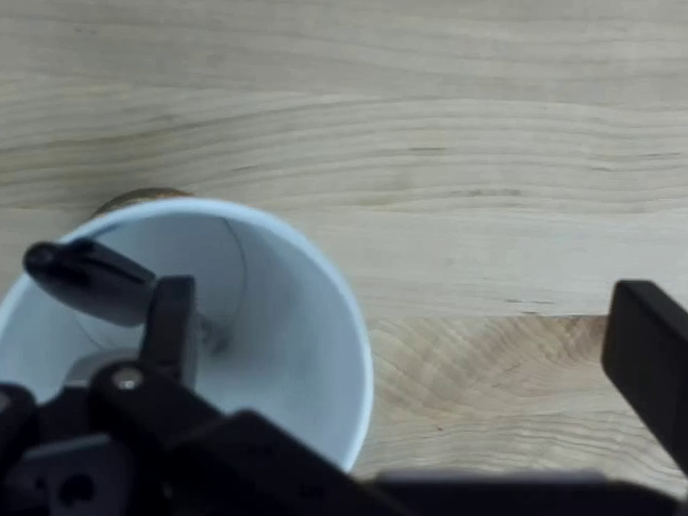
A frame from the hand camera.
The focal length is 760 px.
[request] Depth-wise, which is further back, the dark pen at (90, 278) or the spot at pixel (389, 284)?
[reply] the spot at pixel (389, 284)
[request] Depth-wise, which is further back, the spot at pixel (278, 391) or the spot at pixel (582, 253)?
[reply] the spot at pixel (582, 253)
[request] Depth-wise, which is further back, the spot at pixel (45, 17) or the spot at pixel (365, 132)?
[reply] the spot at pixel (365, 132)
[request] Depth-wise, which is further back, the spot at pixel (412, 326) or the spot at pixel (121, 443)?
[reply] the spot at pixel (412, 326)
